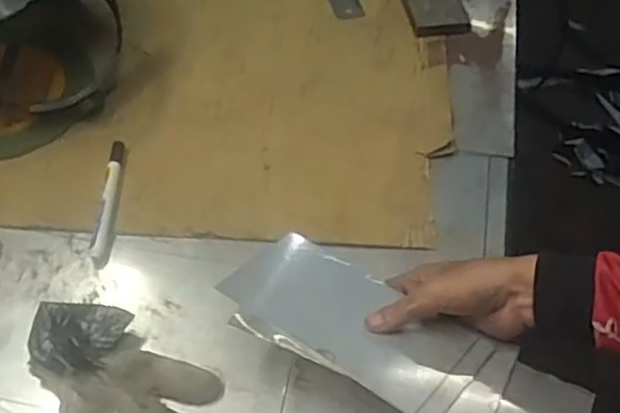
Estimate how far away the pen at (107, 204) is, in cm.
73.4
